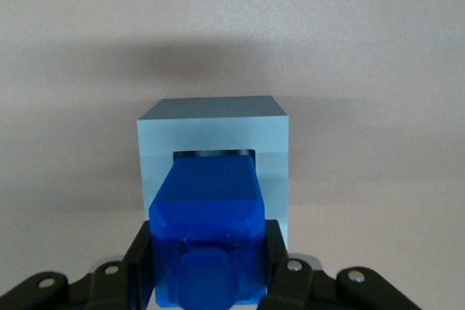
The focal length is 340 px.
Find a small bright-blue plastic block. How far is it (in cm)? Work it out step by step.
Position in the image: (207, 210)
Edge pixels: (152, 235), (265, 232)
Size in pixels = √((265 − 152)² + (235 − 232)²) = 113 px
True size ≈ 4.4 cm
Depth = focal length × true size ÷ size in pixels = 340 × 4.4 ÷ 113 = 13.2 cm
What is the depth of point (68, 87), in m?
0.274
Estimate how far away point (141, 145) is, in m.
0.202
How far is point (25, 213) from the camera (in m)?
0.292
